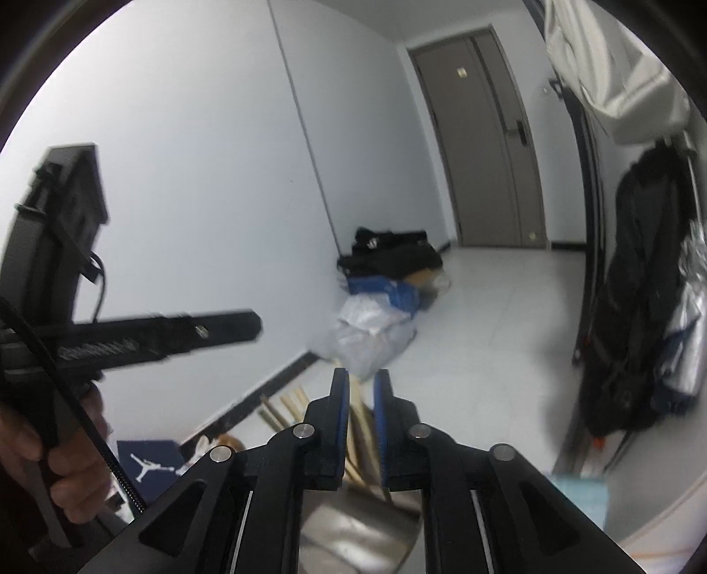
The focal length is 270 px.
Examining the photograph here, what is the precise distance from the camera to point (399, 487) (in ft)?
0.217

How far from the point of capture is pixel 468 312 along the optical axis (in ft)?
4.567

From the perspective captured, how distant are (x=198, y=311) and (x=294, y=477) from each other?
3.389ft

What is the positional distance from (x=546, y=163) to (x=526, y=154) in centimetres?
18.1

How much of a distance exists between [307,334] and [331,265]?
1.237ft

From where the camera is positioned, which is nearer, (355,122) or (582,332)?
(582,332)

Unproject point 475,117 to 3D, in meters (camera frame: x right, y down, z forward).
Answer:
(0.969, -1.598, 1.746)

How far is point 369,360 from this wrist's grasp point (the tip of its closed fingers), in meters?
0.984

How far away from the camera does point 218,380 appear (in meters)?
0.974

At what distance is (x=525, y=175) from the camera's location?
175.5 cm

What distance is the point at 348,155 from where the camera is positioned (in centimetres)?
140.9

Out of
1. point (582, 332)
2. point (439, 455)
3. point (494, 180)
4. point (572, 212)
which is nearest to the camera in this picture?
point (439, 455)

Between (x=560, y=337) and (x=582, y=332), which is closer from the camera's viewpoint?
(x=582, y=332)

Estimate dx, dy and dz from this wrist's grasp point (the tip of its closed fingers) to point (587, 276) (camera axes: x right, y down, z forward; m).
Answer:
(0.731, -0.134, 0.523)

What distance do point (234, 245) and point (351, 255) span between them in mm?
588

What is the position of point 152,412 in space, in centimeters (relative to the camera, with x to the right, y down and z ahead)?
(-79.6, 40.6, 75.5)

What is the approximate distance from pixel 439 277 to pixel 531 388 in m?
0.966

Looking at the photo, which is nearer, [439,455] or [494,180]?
[439,455]

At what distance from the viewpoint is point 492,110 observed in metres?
1.619

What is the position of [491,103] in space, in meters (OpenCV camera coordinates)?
(1.076, -1.678, 1.585)

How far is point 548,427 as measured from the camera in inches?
24.87

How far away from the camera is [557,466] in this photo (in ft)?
1.661

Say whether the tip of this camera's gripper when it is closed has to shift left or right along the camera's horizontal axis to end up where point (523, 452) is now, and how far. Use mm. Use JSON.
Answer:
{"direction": "right", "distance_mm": 466}

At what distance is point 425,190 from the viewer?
2.099 meters

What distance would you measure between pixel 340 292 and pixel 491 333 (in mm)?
798

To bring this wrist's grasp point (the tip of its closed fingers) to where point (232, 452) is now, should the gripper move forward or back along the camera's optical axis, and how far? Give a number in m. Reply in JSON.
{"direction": "back", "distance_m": 0.063}

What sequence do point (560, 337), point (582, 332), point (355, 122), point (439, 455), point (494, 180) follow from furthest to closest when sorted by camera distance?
1. point (494, 180)
2. point (355, 122)
3. point (560, 337)
4. point (582, 332)
5. point (439, 455)
